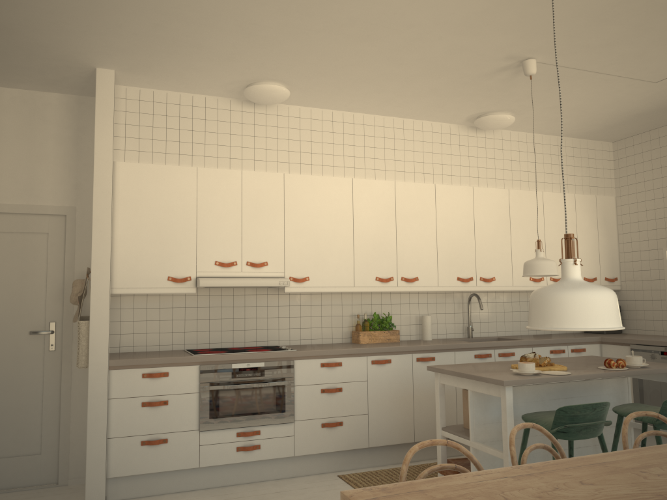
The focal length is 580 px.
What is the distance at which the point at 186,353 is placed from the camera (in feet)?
13.8

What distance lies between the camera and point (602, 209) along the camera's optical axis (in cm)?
586

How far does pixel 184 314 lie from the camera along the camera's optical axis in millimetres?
4576

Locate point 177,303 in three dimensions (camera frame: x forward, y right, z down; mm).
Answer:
(4564, -1233, 458)

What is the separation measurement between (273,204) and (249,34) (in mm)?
1466

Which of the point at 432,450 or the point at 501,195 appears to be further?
the point at 501,195

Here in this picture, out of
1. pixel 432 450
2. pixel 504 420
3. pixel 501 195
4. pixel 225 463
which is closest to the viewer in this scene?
pixel 504 420

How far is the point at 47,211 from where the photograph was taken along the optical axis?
4278mm

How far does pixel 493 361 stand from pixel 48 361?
139 inches

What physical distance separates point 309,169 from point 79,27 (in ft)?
6.52

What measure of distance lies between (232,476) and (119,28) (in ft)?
10.00

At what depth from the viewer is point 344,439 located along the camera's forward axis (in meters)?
4.38

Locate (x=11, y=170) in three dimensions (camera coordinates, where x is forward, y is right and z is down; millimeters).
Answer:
(4224, -2355, -548)

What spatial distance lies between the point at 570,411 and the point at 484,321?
2.67 meters

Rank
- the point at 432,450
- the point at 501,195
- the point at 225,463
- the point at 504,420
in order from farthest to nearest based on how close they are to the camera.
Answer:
the point at 501,195
the point at 432,450
the point at 225,463
the point at 504,420

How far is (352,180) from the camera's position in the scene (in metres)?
4.86

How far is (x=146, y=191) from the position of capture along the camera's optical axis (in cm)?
424

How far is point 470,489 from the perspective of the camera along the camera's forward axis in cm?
165

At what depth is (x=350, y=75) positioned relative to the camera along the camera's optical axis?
4.13m

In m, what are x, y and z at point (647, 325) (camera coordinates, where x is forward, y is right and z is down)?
(5.57, 3.03, 0.77)

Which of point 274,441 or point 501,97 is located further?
point 501,97

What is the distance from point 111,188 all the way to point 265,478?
2.33m

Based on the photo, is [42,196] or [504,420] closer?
[504,420]
